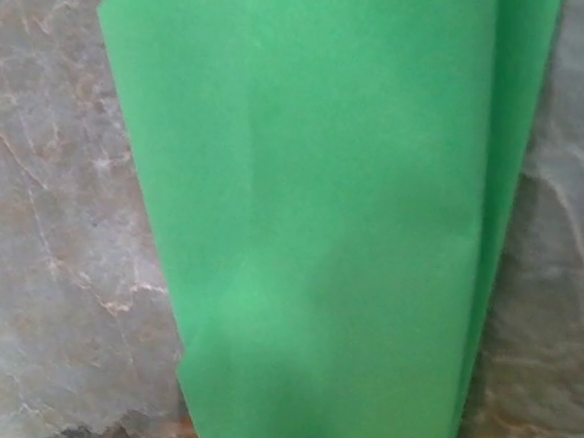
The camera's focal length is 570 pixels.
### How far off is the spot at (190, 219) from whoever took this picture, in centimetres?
It's about 10.0 cm away.

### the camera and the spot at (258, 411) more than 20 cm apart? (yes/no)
no

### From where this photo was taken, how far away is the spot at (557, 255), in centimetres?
6.0 cm from the camera.

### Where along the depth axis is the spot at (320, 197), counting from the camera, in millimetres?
78 mm.

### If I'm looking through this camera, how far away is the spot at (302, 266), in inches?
That's 3.2 in.

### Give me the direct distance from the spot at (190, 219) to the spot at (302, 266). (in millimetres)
approx 27 mm

